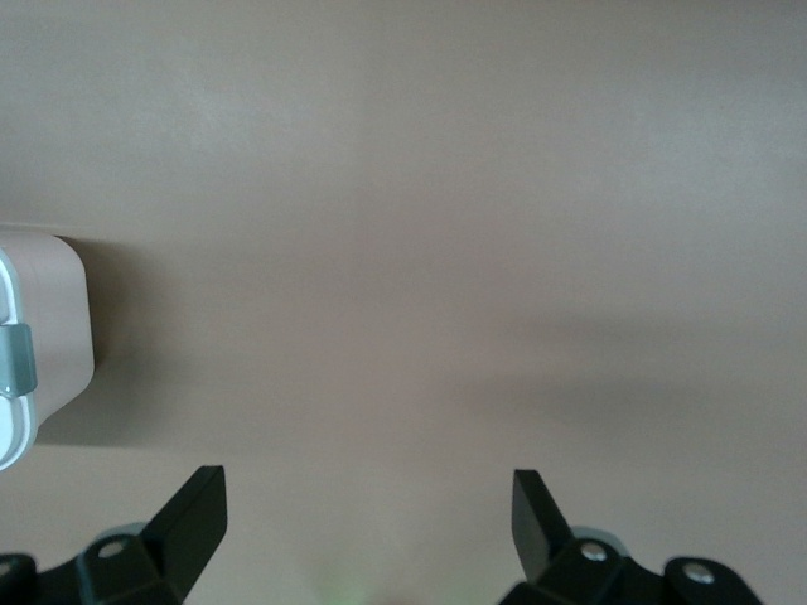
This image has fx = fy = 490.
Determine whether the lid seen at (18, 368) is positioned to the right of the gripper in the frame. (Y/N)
N
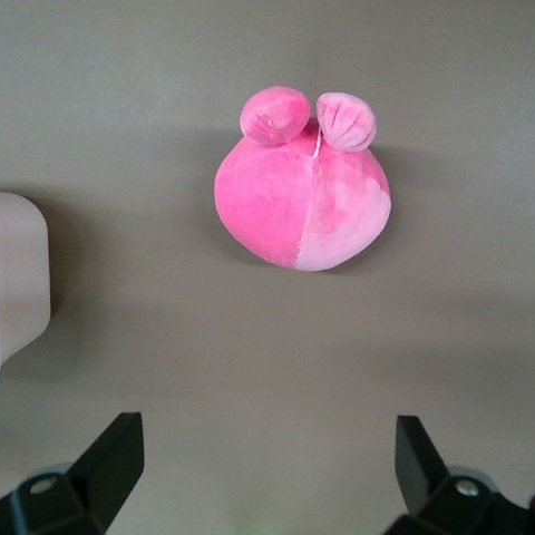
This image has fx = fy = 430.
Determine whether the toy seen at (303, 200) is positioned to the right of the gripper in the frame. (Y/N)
Y
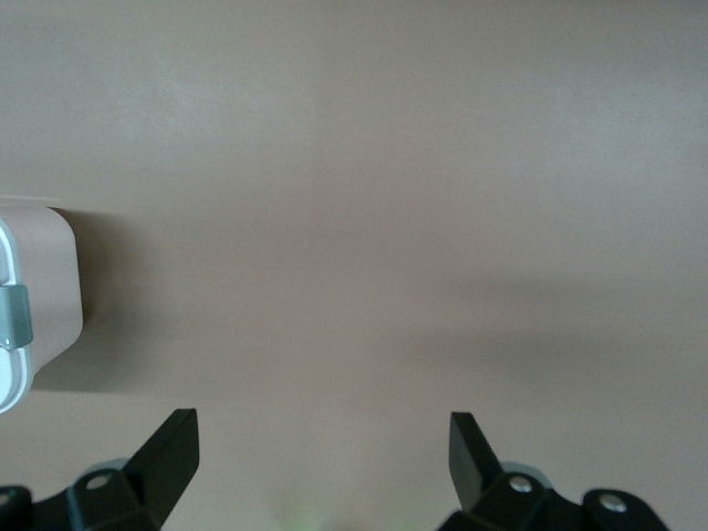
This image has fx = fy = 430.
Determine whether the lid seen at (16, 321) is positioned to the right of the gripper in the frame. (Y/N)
N
